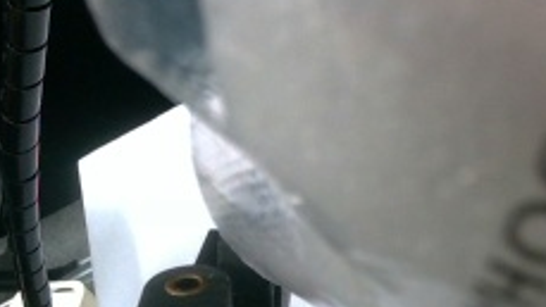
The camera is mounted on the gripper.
Is pixel (120, 291) in excess of 10 centimeters from the lens?
A) No
B) Yes
=> B) Yes
Pixel (77, 222) — depth?
A) 140.2 centimeters
B) 80.4 centimeters
C) 244.4 centimeters
D) 425.9 centimeters
=> A) 140.2 centimeters
How far is pixel (137, 251) from me, looking through this camera?
A) 9.8 centimeters
B) 32.3 centimeters
C) 58.6 centimeters
D) 17.8 centimeters
=> B) 32.3 centimeters
Camera-to-pixel (96, 163) range?
A) 40.1 centimeters
B) 83.6 centimeters
=> A) 40.1 centimeters
Let me know the depth of pixel (110, 167).
A) 20.7 centimeters
B) 39.2 centimeters
=> B) 39.2 centimeters
Compared to pixel (184, 186), how much farther from the lens is pixel (53, 236)?
A) 105.4 centimeters
B) 58.0 centimeters
=> A) 105.4 centimeters
